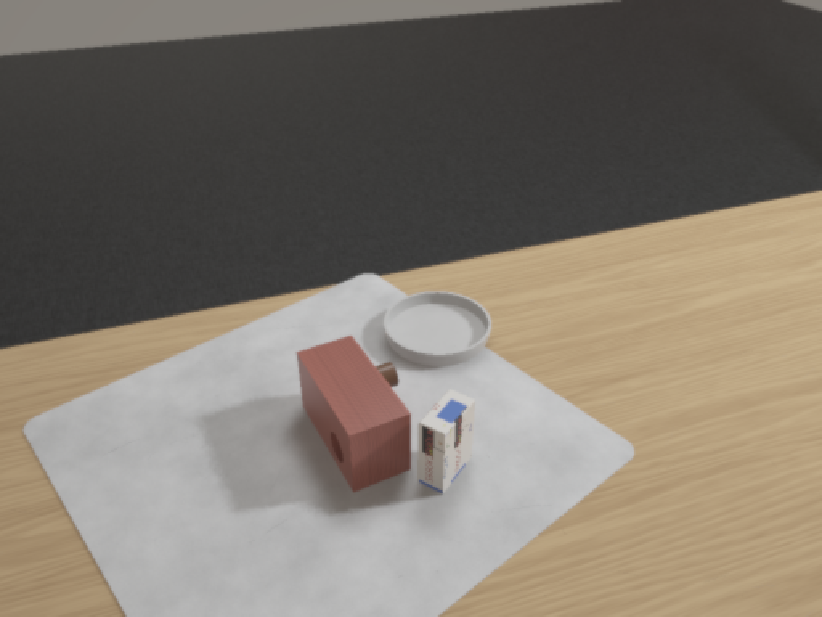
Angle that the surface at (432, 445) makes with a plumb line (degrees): 0°
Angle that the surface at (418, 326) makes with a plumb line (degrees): 90°
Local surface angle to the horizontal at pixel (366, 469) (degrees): 90°
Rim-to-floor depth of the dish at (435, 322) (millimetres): 10mm
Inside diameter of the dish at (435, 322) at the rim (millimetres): 86mm
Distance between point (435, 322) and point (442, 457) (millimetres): 188mm
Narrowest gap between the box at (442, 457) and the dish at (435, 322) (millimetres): 85mm
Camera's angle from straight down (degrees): 55°
